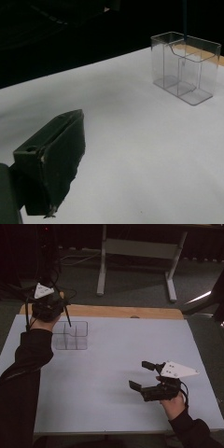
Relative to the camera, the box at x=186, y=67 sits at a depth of 13.0 in.
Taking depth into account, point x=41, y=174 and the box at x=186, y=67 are 12.4 in apart.
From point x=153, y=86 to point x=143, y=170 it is 8.8 in.
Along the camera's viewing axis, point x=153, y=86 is 17.1 in out.
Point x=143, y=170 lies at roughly 10.2 in from the camera.
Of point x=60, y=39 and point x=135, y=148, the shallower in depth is point x=135, y=148.
